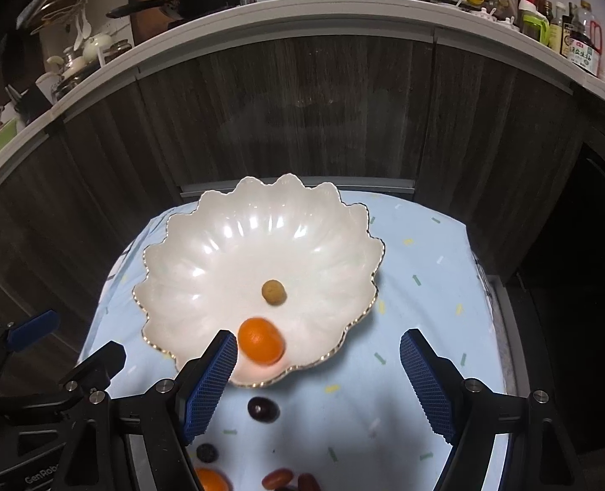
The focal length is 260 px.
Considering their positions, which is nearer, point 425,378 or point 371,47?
point 425,378

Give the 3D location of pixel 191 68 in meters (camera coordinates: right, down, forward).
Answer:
(-0.221, -0.348, 0.388)

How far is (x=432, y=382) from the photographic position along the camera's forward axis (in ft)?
0.236

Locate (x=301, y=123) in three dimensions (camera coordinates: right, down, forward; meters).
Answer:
(-0.005, -0.239, 0.470)

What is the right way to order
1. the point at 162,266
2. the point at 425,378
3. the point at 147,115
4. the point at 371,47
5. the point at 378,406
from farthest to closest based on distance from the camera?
the point at 147,115
the point at 371,47
the point at 162,266
the point at 378,406
the point at 425,378

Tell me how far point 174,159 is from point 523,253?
3.238ft

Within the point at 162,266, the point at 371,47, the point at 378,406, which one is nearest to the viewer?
the point at 378,406

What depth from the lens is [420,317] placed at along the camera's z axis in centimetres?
26.2

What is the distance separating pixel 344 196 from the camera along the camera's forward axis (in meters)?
0.426

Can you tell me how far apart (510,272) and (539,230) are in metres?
0.195

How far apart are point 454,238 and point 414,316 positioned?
14.1 centimetres

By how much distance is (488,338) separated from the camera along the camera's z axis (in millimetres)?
221

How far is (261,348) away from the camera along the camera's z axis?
8.77 inches

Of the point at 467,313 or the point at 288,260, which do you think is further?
the point at 288,260

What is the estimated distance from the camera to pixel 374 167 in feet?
1.711

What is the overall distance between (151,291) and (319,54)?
443 millimetres

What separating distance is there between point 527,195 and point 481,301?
1.508 ft

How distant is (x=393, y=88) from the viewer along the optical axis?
38.6cm

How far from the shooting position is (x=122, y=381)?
0.771 ft

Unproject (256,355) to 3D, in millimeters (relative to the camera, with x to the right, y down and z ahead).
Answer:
(-44, 101, 223)

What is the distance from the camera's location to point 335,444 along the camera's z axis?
0.607 feet

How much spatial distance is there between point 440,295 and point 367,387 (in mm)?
141

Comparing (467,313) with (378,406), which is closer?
(378,406)
